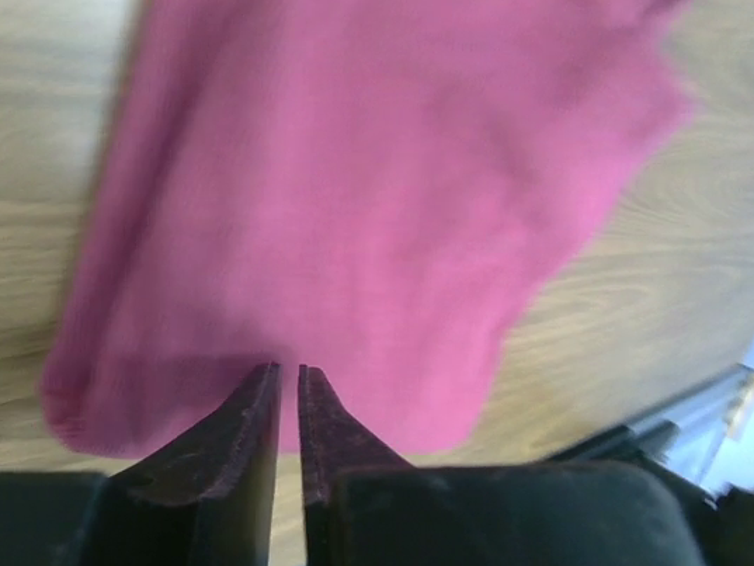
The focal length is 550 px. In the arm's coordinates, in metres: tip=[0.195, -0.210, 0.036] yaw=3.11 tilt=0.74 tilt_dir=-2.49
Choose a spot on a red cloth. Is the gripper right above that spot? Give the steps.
Red cloth: at (357, 162)
Spot straight below the gripper: (248, 345)
Gap right in the image ≈ 0.041 m
Gap up in the image ≈ 0.049 m
Image right, in the arm's axes = (cos(yaw), sin(yaw)) = (cos(3.11), sin(3.11)) = (-1.000, 0.032)
Image up, in the arm's axes = (-sin(yaw), cos(yaw)) = (-0.032, -1.000)
Move = gap right * image right + gap up * image up = 0.041 * (-1.000, 0.032) + 0.049 * (-0.032, -1.000) = (-0.043, -0.048) m
Goal = tip + move = (0.195, -0.210) + (-0.043, -0.048) = (0.152, -0.258) m
Distance to move = sqrt((-0.043)^2 + (-0.048)^2) = 0.064 m
Lined up (within 0.02 m)? 0.064 >= 0.02, so no
